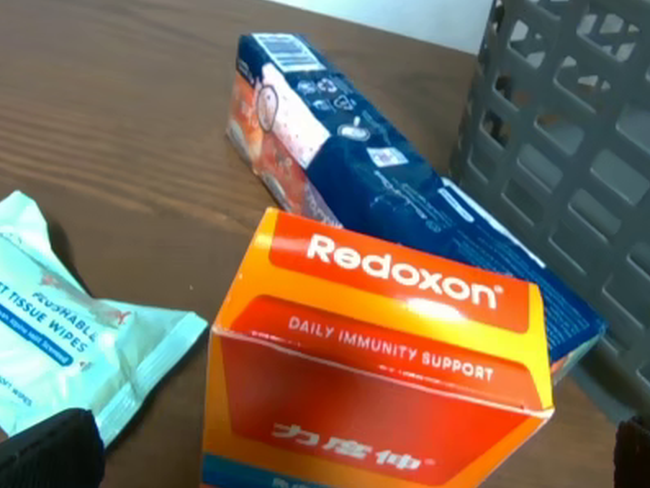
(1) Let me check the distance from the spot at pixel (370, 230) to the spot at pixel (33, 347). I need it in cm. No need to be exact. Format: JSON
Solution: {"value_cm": 15}
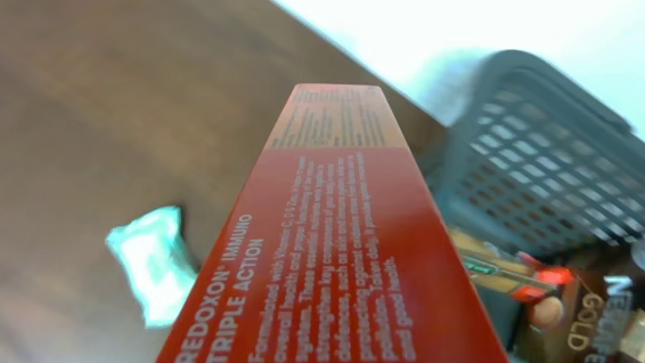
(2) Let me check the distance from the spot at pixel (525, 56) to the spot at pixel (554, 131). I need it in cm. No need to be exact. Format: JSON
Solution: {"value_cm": 9}
